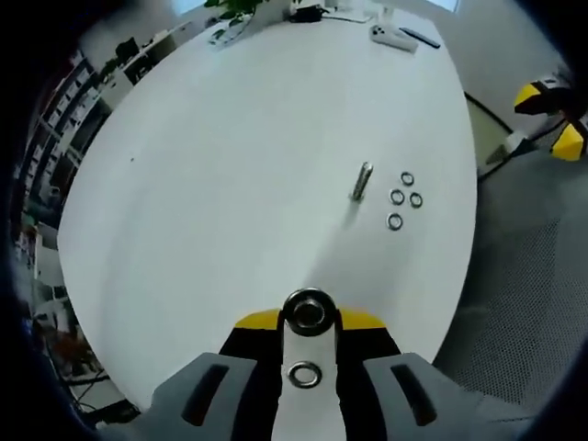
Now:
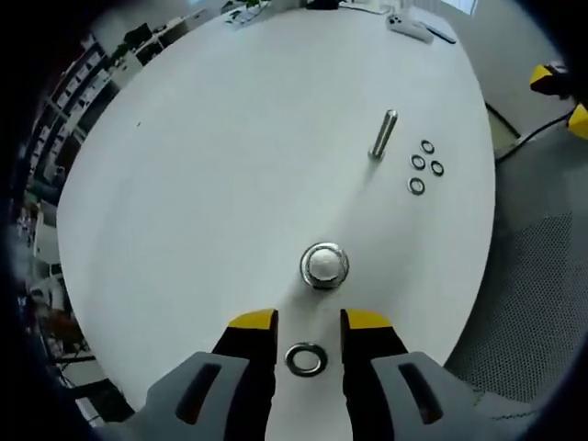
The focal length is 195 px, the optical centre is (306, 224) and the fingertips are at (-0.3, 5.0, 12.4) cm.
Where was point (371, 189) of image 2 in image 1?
[352, 230]
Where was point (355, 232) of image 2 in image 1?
[338, 267]
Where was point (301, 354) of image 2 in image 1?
[301, 371]
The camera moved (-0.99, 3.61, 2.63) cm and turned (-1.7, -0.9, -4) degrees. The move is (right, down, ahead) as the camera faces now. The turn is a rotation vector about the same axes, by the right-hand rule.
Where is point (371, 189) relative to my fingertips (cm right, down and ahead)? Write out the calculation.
In image 1: (352, 230)
Lens distortion: small
With the camera's turn undone = (352, 230) rotated by (1.7, 0.9, 4) degrees = (355, 228)
Shift in y = 228 - 189 = 39 px
Pixels from centre = 228 - 224 = 4 px
Depth = (focal length × move down - pixels from centre × move ahead) / shift = (195 × 3.61 - 4 × 2.63) / 39 = (703.95 - 10.52) / 39 = 693.43 / 39 = 17.8 cm
Right of the camera ≈ 6.2 cm
Down from the camera ≈ -3.3 cm
Offset = (right, down, depth) - fingertips = (6.2, -3.3, 17.8) - (-0.3, 5.0, 12.4) = (6.5, -8.3, 5.4) cm
Between the fingers? no
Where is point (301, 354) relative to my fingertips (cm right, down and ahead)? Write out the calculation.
In image 1: (301, 371)
Lens distortion: too large to triangulate
Depth by eye ≈ 14.2 cm
Right of the camera ≈ -0.5 cm
Down from the camera ≈ 11.3 cm
Offset = (right, down, depth) - fingertips = (-0.5, 11.3, 14.2) - (-0.3, 5.0, 12.4) = (-0.2, 6.3, 1.8) cm
Between the fingers? no
